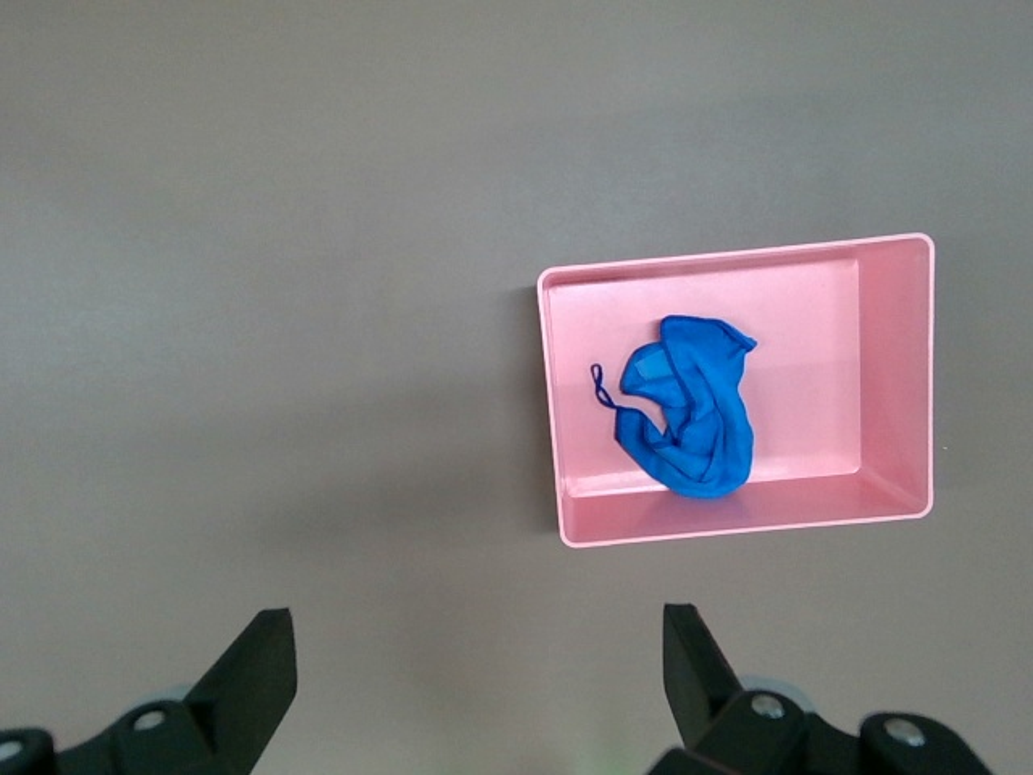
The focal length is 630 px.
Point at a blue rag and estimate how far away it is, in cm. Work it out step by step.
Location: (690, 372)
Edge pixels: (669, 487), (675, 317)
Apparent size = √((675 - 669)² + (487 - 317)²) = 170 px
Actual size ≈ 16.5 cm
Distance from the camera = focal length × actual size / apparent size = 630 × 16.5 / 170 = 61.1 cm
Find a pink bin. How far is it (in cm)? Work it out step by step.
Location: (836, 314)
Edge pixels: (548, 408), (929, 374)
Apparent size = √((929 - 548)² + (408 - 374)²) = 383 px
Actual size ≈ 33.7 cm
Distance from the camera = focal length × actual size / apparent size = 630 × 33.7 / 383 = 55.4 cm
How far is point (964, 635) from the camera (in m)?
0.657
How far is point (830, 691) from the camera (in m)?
0.672
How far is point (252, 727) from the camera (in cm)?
12.6
